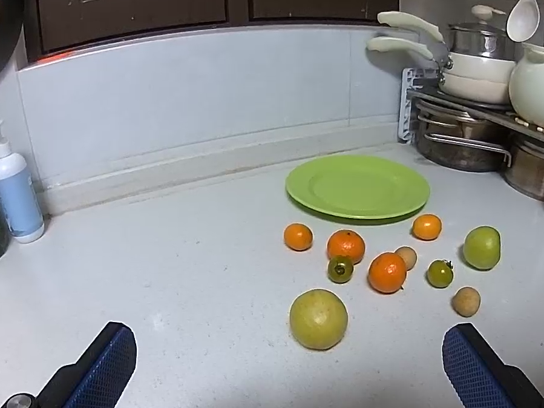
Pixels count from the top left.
Q1. With y measured upward from the image's bottom edge, which of the yellow-green round fruit at (318, 315) or the dish soap bottle at (9, 171) comes first when sorting by y ascending?
A1. the yellow-green round fruit

Q2. In the horizontal range covered by the yellow-green round fruit at (318, 315) and the dish soap bottle at (9, 171), is the dish soap bottle at (9, 171) at the right or left end?
A2. left

Q3. Suppose you tipped the photo onto its side so its top edge faced right. Which of the yellow-green round fruit at (318, 315) or the dish soap bottle at (9, 171) would sit nearer the right edge?
A3. the dish soap bottle

Q4. Suppose the image were accidentally flipped horizontally. Would the dish soap bottle at (9, 171) then show up to the left or right of the yellow-green round fruit at (318, 315)?
A4. right

